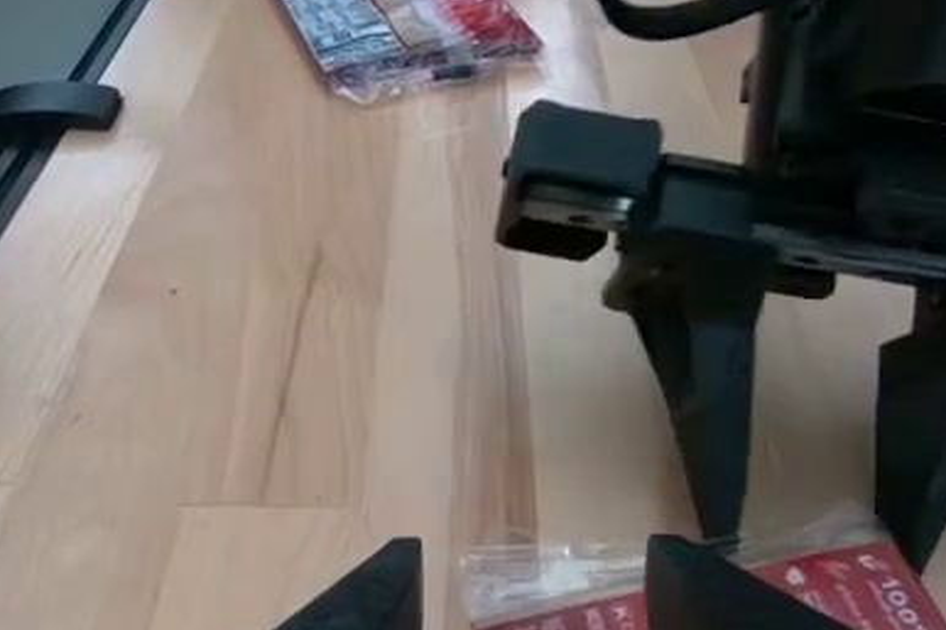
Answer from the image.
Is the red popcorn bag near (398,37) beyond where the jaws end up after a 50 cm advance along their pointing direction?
No
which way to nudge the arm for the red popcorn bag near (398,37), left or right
My answer: left.
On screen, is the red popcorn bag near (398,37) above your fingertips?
Yes.
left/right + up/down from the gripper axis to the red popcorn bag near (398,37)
You'd move 3.7 cm left and 9.6 cm up.
